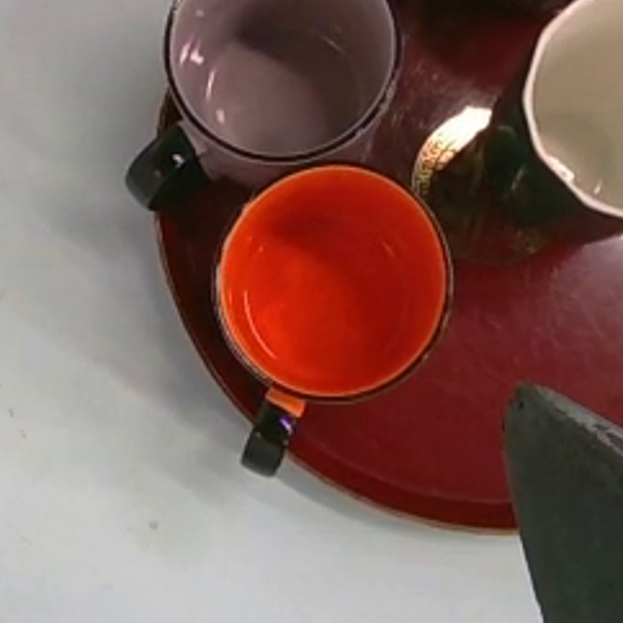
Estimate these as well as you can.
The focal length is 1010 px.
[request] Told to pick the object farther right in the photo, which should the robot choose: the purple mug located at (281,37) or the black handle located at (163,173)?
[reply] The purple mug
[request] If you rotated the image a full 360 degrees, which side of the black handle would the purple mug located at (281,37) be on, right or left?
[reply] Right
